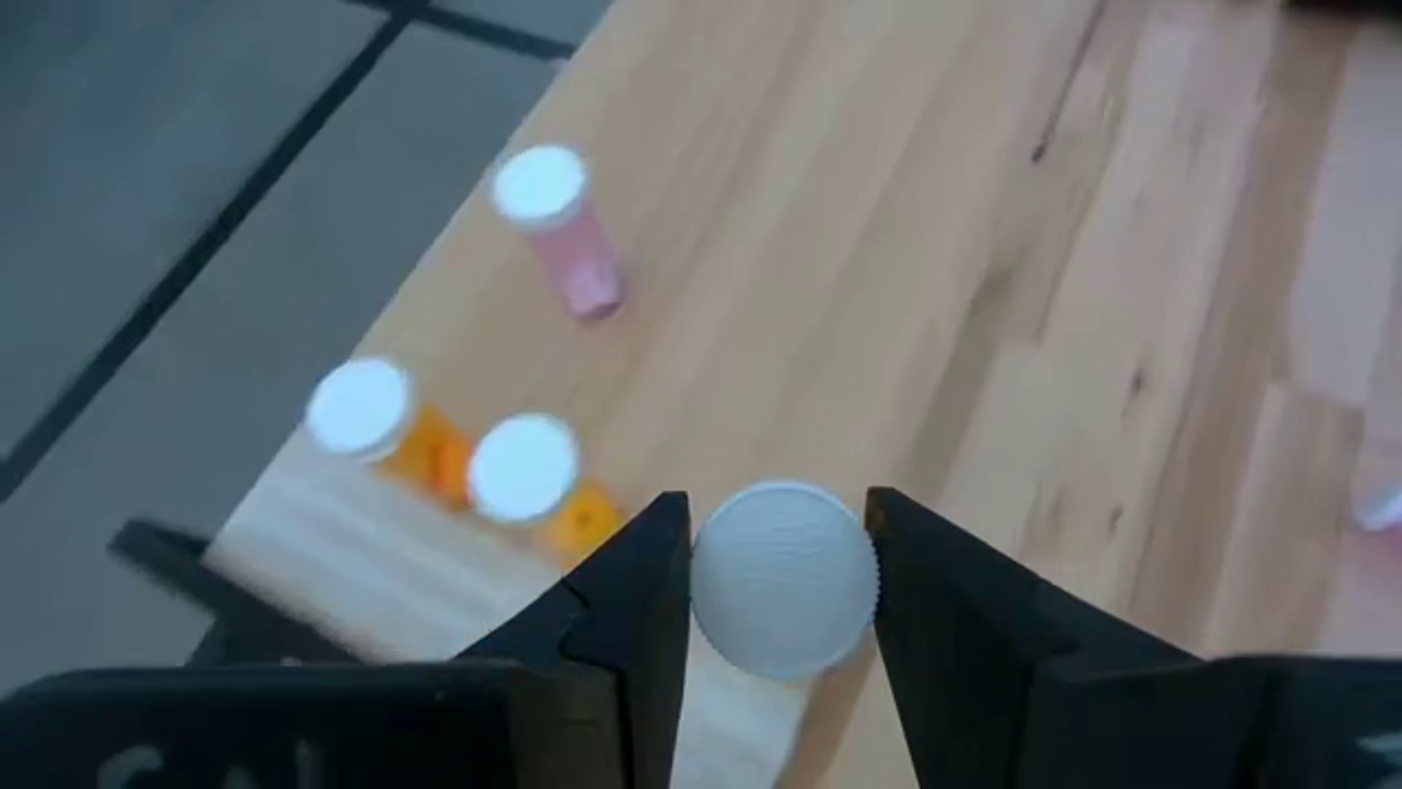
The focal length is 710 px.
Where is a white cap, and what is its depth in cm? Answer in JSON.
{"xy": [522, 467], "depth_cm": 16.6}
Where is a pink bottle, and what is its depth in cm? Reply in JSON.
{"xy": [542, 176], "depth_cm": 20.4}
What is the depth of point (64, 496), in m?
1.299
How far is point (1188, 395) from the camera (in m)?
0.368
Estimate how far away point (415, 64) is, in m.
1.698
